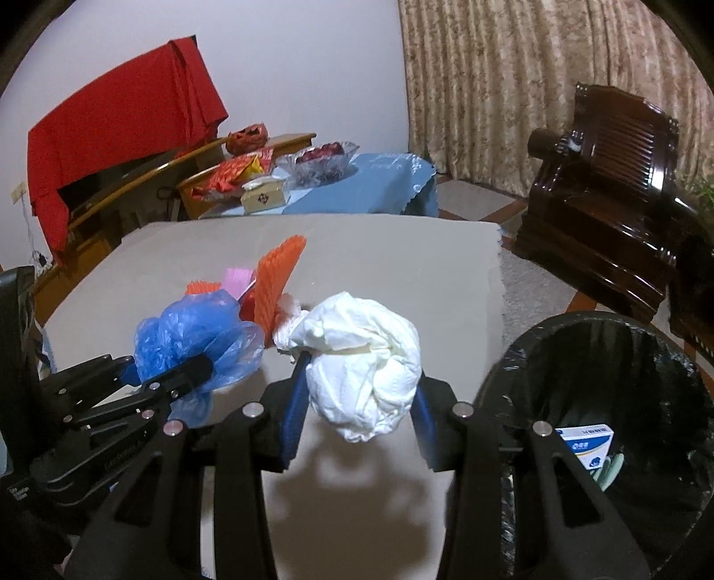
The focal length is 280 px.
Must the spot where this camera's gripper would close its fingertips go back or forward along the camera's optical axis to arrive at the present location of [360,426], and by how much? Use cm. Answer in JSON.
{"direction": "back", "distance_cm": 3.6}

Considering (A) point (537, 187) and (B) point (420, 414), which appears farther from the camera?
(A) point (537, 187)

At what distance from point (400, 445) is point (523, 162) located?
210.8 cm

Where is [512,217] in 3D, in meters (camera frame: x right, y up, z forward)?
(0.976, 0.479, 1.497)

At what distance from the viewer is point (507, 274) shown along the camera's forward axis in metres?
1.097

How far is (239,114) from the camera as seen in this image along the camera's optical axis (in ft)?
4.503

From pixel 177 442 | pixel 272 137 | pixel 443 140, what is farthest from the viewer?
pixel 443 140

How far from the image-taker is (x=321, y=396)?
0.314 feet

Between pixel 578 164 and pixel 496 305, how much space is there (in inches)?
56.96

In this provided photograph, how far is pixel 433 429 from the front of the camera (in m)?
0.073

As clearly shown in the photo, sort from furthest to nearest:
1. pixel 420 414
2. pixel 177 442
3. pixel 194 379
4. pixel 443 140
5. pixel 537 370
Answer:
pixel 443 140
pixel 537 370
pixel 194 379
pixel 420 414
pixel 177 442

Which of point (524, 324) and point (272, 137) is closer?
point (524, 324)

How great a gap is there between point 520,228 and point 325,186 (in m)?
0.942

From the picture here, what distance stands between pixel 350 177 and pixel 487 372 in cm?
70.1

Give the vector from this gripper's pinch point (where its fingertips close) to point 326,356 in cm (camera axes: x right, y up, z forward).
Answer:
(-1.3, 1.2, -2.7)

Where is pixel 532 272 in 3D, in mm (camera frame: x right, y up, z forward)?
(803, 93, 1081)

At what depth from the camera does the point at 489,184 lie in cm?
190.7

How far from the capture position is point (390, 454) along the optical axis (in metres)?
0.202

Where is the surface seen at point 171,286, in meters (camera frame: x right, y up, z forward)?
(-0.379, 0.013, 0.459)

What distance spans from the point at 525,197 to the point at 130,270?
91.29 inches

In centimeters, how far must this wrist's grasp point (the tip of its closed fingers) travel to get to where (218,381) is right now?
10.3

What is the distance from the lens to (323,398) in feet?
0.311

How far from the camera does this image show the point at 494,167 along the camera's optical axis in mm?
1797

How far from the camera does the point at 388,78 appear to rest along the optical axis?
182.9 centimetres

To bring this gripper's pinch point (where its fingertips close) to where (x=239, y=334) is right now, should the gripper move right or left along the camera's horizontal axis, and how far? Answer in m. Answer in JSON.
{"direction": "left", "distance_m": 0.081}

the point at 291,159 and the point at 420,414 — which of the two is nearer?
the point at 420,414
